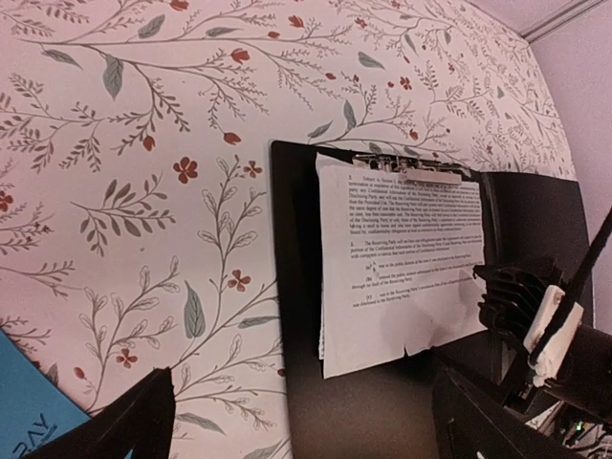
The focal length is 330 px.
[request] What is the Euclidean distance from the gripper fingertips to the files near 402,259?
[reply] 17.6 centimeters
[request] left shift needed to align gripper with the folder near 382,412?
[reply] no
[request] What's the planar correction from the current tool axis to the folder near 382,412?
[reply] 6.3 centimeters to the right, 14.6 centimeters down
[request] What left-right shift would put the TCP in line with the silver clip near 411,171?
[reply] 9.2 centimeters to the right
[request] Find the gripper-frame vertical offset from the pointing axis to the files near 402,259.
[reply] 4.5 centimeters down
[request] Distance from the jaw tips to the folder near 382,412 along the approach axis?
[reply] 7.8 centimeters
